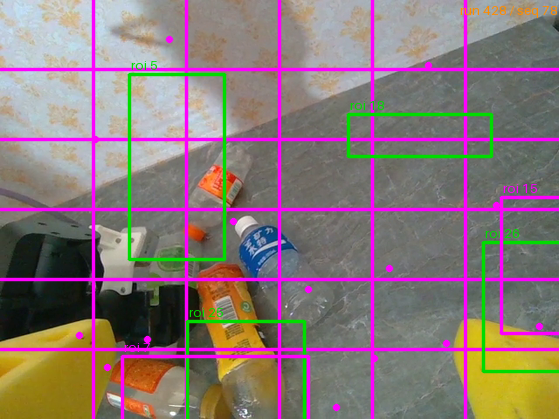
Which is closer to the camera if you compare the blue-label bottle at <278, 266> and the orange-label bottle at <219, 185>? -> blue-label bottle
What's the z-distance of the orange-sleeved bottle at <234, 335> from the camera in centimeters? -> 36.2
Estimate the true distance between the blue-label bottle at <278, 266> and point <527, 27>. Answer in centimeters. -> 49.4
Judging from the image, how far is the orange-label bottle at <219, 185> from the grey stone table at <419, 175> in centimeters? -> 27.7
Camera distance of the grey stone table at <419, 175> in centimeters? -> 43.8
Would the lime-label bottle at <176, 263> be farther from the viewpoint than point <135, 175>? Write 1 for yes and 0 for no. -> 0
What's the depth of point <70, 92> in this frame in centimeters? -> 53.9
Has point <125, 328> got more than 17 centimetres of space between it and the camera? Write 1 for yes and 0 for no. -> 1
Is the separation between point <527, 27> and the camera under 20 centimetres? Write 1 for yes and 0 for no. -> 0
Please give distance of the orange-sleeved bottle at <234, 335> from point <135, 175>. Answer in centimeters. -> 44.8
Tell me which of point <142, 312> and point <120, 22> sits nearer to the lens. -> point <142, 312>
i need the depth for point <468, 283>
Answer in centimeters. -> 35.4
